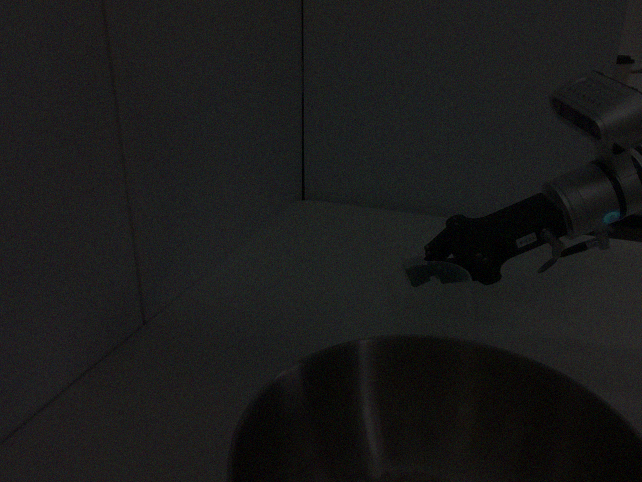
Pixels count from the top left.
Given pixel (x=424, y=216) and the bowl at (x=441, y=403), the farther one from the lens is pixel (x=424, y=216).
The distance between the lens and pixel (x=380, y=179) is 875 mm.
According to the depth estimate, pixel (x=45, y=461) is 433 mm from the camera.
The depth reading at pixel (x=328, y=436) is 387 mm.
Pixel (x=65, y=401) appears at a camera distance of 492 mm.
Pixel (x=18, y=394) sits 457 mm from the camera.
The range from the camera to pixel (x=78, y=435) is 456 mm.
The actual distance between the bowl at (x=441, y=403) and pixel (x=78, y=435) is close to 266 mm.
